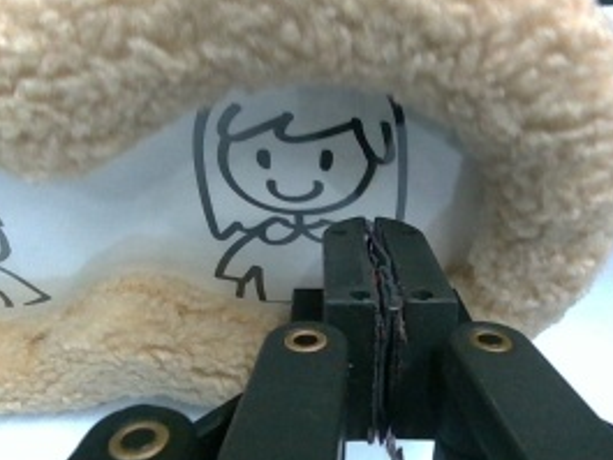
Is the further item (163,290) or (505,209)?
(163,290)

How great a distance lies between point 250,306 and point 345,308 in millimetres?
47

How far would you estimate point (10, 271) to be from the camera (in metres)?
0.13

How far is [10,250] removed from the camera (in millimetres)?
123

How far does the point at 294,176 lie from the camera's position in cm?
11.3

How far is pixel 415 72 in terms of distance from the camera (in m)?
0.08

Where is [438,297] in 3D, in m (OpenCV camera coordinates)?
(0.021, 0.011, 0.078)

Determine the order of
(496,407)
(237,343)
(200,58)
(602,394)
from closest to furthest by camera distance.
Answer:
(496,407)
(200,58)
(237,343)
(602,394)

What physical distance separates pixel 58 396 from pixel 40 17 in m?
0.10

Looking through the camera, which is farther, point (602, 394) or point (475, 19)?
point (602, 394)

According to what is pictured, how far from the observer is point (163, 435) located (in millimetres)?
59

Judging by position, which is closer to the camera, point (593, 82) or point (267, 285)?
point (593, 82)

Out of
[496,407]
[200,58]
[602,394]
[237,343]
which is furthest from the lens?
[602,394]

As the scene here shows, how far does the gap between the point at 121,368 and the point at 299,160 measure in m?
0.06

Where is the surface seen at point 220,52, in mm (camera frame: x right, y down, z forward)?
(-14, -29, 82)

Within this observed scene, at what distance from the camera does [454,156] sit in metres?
0.09

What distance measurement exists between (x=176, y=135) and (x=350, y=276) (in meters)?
0.05

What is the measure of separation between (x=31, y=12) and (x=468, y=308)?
0.303 ft

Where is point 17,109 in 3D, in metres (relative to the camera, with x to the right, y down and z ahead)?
(-0.048, -0.020, 0.086)

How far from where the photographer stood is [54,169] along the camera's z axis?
0.09 metres

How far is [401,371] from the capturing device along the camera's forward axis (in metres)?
0.08

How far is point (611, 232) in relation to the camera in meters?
0.10
